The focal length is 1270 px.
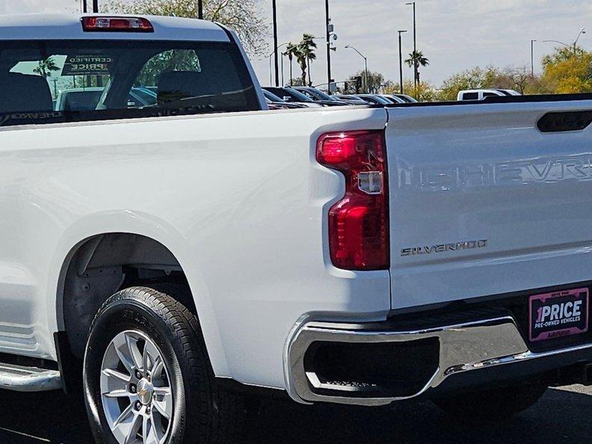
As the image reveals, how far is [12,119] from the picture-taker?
20.8 ft

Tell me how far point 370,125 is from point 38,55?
271 cm

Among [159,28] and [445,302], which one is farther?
[159,28]

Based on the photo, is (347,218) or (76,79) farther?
(76,79)

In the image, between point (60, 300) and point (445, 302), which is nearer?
point (445, 302)

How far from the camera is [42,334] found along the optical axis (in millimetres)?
5737

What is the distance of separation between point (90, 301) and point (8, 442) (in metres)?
0.94

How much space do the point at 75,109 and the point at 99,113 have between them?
12cm

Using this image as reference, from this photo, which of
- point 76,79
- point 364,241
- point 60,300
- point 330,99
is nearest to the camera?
point 364,241

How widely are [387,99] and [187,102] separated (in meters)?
31.3

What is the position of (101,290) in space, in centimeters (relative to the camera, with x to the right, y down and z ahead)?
(-90, 32, 586)

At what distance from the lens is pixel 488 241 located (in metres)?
4.71

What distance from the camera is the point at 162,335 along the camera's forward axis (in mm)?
5043

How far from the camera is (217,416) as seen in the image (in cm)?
496

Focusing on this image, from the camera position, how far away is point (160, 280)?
5701 millimetres

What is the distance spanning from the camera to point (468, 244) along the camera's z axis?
4650 mm

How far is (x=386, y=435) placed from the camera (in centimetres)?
611

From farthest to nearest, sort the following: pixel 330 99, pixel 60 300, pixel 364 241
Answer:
pixel 330 99 → pixel 60 300 → pixel 364 241

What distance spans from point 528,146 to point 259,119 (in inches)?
40.5

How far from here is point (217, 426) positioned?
4979mm

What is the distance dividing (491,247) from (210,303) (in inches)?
42.8

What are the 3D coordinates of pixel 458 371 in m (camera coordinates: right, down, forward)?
(0.57, 0.53, 4.48)

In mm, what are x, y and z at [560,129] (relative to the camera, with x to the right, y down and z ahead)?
(1023, -357, 4954)
